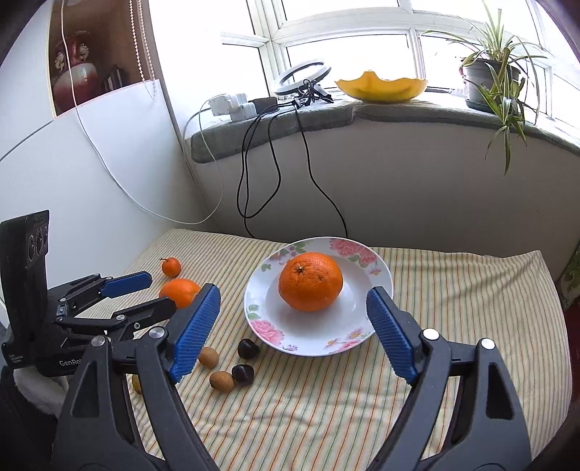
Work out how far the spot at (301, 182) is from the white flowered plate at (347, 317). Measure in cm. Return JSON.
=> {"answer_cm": 31.1}
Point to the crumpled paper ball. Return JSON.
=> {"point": null}
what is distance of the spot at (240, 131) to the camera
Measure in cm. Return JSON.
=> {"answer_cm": 45.6}
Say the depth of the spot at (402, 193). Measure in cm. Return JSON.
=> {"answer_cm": 40.0}
